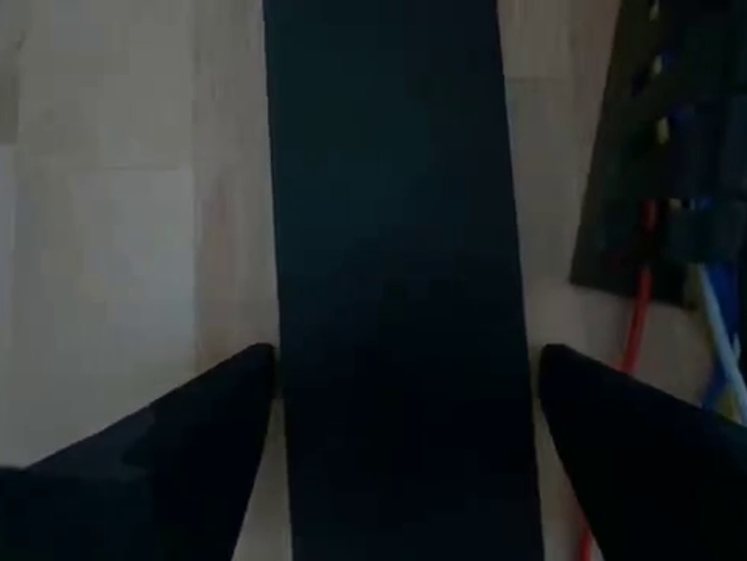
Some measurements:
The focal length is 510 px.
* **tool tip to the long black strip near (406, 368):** 7 millimetres
